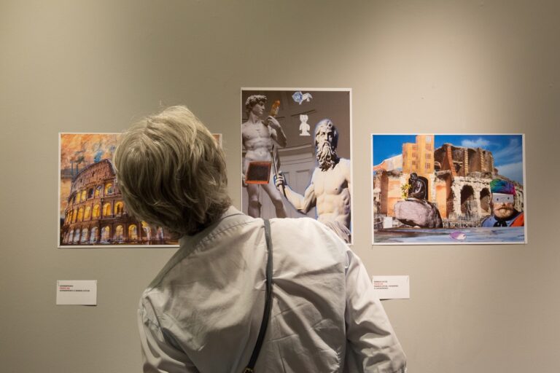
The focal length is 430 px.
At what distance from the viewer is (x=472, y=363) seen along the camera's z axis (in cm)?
155

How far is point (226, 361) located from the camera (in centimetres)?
79

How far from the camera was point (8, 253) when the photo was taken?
1.52 meters

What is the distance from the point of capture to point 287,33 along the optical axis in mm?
1561

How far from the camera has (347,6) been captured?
1.58 m

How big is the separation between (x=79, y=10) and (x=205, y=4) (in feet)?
1.49

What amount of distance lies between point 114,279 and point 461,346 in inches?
49.8

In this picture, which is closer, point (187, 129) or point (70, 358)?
point (187, 129)

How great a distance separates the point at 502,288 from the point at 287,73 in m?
1.11

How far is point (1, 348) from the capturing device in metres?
1.50

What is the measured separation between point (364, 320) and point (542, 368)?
3.78ft

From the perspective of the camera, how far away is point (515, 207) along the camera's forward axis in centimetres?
158

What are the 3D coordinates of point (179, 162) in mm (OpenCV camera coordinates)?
(-181, -44, 768)

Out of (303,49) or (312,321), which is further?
(303,49)

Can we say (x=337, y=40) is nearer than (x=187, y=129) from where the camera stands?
No

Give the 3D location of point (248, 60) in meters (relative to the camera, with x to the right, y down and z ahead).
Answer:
(-0.11, -0.46, 1.55)

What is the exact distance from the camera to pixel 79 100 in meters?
1.53

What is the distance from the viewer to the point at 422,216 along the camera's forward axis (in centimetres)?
156

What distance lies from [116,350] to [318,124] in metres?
1.07

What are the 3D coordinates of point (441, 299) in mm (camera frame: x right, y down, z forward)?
(583, 407, 1551)

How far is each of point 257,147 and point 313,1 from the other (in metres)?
0.58
